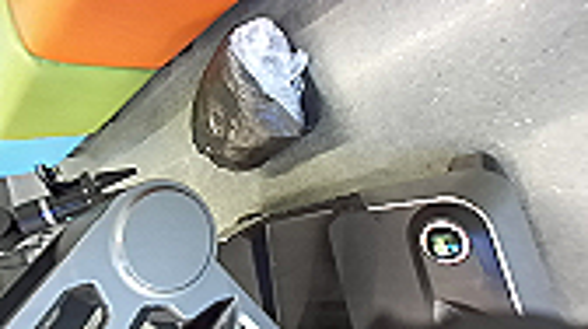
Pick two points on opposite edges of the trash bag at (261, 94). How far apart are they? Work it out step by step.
True size ≈ 24.9 cm
Edge pixels: (198, 91), (299, 97)
Size in pixels = √((299 - 198)² + (97 - 91)²) = 101 px
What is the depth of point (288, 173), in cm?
88.7
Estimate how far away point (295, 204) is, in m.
0.886
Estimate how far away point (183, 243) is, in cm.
30.8
